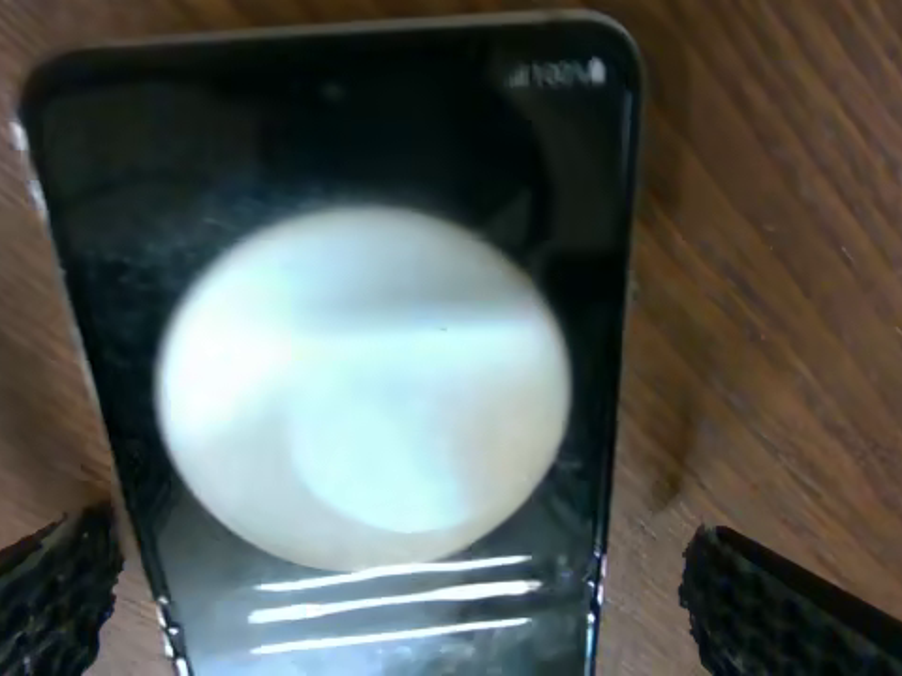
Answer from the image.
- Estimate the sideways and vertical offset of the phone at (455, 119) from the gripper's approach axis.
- 0.6 cm to the right / 6.4 cm up
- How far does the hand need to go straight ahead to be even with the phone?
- 0.6 cm
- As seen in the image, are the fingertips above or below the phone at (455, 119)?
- below
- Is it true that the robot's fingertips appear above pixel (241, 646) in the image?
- yes
